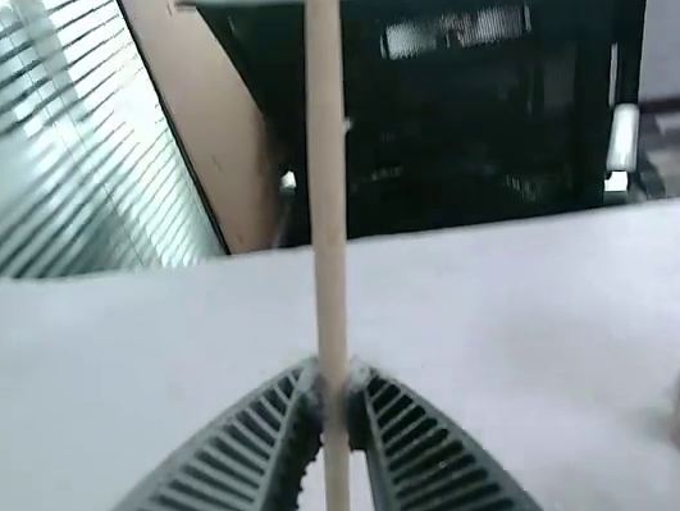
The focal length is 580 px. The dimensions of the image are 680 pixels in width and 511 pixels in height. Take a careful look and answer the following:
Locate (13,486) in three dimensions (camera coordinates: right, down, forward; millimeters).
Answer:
(-197, 139, 353)

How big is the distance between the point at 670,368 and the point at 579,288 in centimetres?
8.0

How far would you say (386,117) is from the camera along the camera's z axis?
2.258 feet

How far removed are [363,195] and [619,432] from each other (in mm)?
521

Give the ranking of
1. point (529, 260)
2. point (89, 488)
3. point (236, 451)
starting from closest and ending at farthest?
1. point (236, 451)
2. point (89, 488)
3. point (529, 260)

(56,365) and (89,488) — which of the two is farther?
(56,365)

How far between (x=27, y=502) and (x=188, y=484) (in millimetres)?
313

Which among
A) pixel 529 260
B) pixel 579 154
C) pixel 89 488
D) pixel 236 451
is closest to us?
pixel 236 451

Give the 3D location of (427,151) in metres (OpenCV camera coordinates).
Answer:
(0.107, -0.127, 0.711)

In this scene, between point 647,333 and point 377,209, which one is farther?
point 377,209

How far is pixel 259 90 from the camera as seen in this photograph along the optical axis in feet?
2.247

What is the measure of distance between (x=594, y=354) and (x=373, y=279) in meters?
0.165

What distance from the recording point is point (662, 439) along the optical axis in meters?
0.296

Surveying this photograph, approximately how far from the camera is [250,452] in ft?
0.335

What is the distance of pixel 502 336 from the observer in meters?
0.372

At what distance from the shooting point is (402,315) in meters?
0.406

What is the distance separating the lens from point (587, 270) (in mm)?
407

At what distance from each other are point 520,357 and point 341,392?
0.831 ft

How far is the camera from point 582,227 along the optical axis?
0.443 m

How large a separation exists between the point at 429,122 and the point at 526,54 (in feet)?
0.429

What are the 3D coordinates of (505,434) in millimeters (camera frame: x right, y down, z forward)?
(89, 97, 314)

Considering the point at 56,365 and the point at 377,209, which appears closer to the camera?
the point at 56,365

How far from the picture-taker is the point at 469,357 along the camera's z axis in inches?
14.26
